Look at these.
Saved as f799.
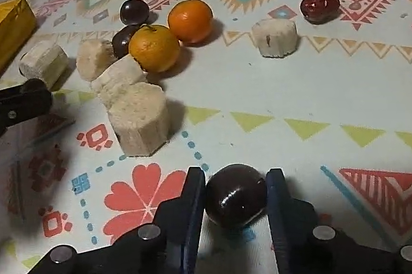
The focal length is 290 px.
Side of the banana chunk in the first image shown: right.
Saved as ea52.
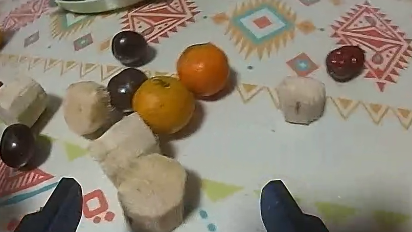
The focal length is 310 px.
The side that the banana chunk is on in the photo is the right.
